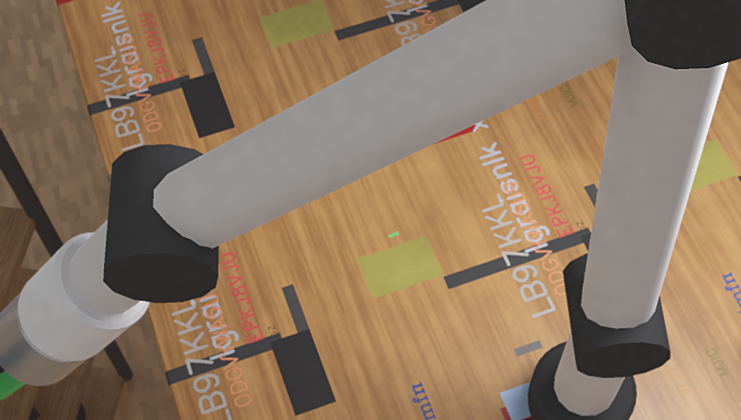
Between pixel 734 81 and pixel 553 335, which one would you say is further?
pixel 734 81

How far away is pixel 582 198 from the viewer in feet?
3.06

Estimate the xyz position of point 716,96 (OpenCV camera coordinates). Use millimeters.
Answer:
(147, -48, 480)

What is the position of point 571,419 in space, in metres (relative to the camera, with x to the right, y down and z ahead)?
(0.143, 0.149, 0.803)

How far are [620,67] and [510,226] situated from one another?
45.1cm

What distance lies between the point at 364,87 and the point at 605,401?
0.39 metres

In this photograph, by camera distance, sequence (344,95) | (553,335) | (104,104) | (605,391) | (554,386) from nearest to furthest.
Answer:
(344,95) < (605,391) < (554,386) < (553,335) < (104,104)

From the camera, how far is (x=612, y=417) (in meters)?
0.80

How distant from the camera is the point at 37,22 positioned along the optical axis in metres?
2.07

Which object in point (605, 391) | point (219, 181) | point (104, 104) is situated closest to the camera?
point (219, 181)

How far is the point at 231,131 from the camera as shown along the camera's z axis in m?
0.97

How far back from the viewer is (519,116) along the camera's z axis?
973mm

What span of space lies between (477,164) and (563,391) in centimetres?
23.3

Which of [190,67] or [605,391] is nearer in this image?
[605,391]

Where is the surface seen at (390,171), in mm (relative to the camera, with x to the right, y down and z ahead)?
(17, -32, 948)

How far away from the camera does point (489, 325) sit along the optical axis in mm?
878

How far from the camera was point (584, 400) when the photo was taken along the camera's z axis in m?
0.78

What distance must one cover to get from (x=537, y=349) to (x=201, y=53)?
0.40m

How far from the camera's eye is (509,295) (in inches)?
35.04

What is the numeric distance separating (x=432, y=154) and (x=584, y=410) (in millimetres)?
266

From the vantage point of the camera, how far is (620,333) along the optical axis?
66.7 centimetres

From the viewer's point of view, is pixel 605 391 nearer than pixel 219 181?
No

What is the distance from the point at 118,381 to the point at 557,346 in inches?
40.52
